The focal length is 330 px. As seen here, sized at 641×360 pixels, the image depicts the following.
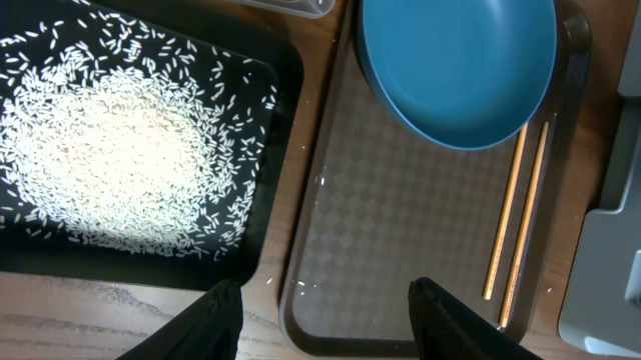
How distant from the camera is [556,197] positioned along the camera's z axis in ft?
1.215

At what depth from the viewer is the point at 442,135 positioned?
0.293 m

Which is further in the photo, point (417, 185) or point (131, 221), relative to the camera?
point (417, 185)

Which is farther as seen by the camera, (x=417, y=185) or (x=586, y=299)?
(x=586, y=299)

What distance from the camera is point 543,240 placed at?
371mm

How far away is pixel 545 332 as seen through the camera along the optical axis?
1.321 ft

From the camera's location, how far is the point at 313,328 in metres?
0.296

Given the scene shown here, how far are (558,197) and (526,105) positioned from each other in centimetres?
13.9

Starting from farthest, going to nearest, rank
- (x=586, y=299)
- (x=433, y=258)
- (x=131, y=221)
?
(x=586, y=299) → (x=433, y=258) → (x=131, y=221)

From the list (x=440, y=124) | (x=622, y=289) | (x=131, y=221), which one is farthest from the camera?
(x=622, y=289)

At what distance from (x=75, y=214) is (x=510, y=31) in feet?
1.338

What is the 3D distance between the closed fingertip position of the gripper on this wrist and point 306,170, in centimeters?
19.2

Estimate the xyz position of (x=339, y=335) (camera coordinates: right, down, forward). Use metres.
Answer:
(0.015, 0.146, 0.305)

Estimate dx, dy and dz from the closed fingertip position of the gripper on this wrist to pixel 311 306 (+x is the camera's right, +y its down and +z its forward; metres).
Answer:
(-0.009, 0.080, 0.198)

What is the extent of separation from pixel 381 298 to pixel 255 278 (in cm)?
12.5

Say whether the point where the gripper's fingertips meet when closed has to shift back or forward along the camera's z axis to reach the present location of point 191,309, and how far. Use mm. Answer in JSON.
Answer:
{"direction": "back", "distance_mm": 21}

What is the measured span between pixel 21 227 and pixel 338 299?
0.245 meters

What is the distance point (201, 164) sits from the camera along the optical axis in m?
0.251

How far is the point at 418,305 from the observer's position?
0.082 meters

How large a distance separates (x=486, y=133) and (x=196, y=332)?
0.974ft

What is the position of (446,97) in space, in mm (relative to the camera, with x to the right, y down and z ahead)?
(121, -82, 319)

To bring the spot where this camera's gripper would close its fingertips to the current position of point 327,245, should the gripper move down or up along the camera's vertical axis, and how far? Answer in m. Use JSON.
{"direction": "down", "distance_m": 0.025}

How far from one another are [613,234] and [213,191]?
45.1 cm

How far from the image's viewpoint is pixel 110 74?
226 millimetres

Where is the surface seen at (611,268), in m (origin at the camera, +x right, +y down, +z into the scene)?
(0.335, 0.102, 0.374)

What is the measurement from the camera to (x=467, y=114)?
31.9 cm

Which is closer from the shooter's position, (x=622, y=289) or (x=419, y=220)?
(x=419, y=220)
